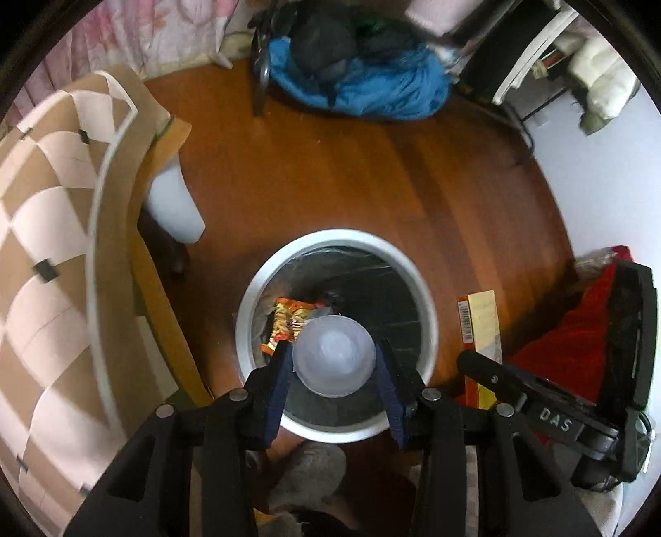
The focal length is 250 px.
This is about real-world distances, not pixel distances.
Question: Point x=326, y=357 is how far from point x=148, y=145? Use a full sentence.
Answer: Measured in 3D, the distance from point x=148, y=145 to point x=326, y=357 is 10.8 inches.

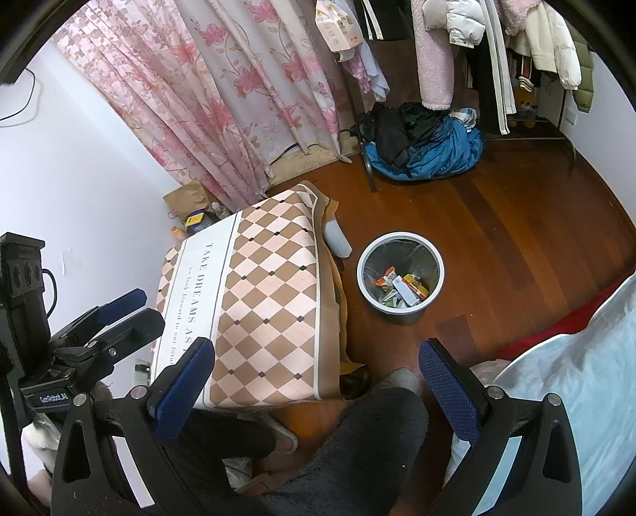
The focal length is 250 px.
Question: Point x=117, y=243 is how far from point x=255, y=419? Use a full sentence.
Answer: Measured in 3D, the distance from point x=255, y=419 to point x=117, y=243 is 40.0 inches.

